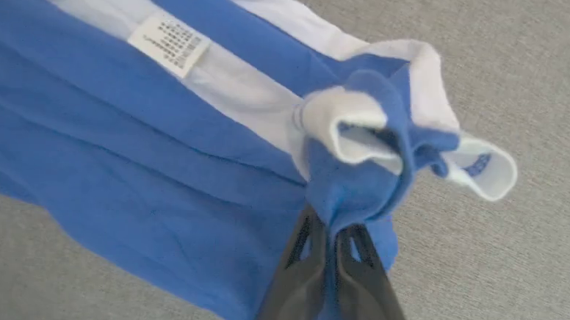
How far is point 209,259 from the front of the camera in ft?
0.568

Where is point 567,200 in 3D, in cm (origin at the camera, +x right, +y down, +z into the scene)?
(17.9, 2.6, 21.2)

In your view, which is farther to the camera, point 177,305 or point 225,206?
point 177,305

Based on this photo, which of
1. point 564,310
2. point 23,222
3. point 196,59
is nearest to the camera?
point 196,59

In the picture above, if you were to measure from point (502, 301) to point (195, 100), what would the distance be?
21.8cm

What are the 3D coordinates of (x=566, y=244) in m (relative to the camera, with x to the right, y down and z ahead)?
(0.181, 0.054, 0.214)

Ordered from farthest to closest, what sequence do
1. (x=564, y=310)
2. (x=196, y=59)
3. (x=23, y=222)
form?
(x=564, y=310) > (x=23, y=222) > (x=196, y=59)

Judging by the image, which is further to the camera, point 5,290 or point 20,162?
point 5,290

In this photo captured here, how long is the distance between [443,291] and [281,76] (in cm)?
15.8

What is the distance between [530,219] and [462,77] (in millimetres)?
99

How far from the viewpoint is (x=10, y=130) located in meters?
0.177

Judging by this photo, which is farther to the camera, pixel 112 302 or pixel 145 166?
pixel 112 302

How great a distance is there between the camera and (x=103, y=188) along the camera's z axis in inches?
6.99

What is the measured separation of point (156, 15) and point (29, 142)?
0.274 ft

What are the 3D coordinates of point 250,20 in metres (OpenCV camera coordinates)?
(-0.016, -0.066, 0.177)

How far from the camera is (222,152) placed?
173 mm

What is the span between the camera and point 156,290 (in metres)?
0.202

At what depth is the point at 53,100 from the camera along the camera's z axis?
0.573ft

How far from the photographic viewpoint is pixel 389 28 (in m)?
0.198

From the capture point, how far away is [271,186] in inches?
6.77

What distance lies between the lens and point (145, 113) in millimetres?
174

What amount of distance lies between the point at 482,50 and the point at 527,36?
3.2 cm

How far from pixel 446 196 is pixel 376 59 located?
0.295 ft
